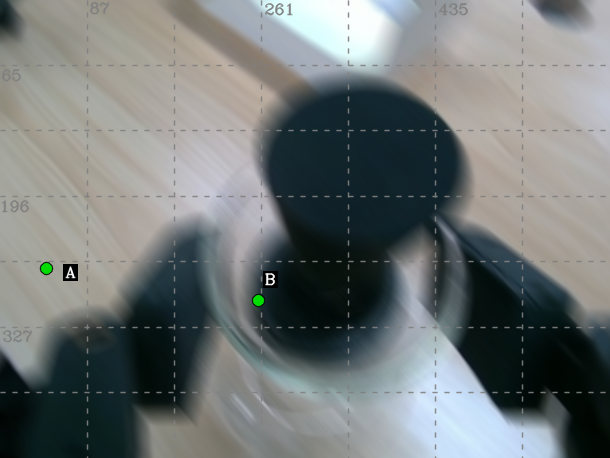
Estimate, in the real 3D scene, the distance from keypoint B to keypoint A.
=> 0.222 m
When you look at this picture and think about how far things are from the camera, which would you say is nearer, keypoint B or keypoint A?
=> Keypoint B
